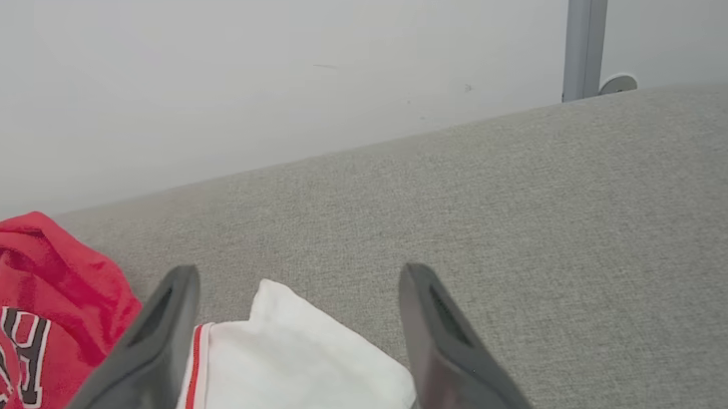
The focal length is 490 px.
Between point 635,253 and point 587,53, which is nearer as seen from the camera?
point 635,253

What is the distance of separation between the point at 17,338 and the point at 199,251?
12.8 centimetres

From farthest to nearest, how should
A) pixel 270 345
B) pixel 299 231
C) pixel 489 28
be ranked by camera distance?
pixel 489 28 → pixel 299 231 → pixel 270 345

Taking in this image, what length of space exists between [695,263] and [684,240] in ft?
0.06

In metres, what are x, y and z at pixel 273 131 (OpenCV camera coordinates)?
(-0.105, -0.085, 0.566)

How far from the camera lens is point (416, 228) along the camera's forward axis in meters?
0.32

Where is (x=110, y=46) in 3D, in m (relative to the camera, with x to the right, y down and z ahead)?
(-0.264, -0.165, 0.479)

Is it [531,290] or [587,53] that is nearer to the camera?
[531,290]

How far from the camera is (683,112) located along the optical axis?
0.39 meters

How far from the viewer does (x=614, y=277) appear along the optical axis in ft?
0.88

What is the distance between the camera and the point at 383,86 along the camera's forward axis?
1.826 ft

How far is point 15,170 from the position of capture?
0.54 meters

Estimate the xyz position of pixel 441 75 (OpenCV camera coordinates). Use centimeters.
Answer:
(8.3, -14.2, 56.1)

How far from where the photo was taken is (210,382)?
0.23 metres

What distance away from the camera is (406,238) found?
0.31 metres

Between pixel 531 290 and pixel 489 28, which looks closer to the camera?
pixel 531 290

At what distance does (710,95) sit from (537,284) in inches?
9.93

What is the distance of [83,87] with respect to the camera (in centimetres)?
49.7

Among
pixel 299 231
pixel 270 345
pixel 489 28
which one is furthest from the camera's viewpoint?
pixel 489 28

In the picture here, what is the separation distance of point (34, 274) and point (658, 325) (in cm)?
32.1

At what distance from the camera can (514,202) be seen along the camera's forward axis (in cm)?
32.6

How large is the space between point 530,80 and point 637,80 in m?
0.18

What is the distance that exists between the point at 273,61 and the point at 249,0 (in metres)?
0.07
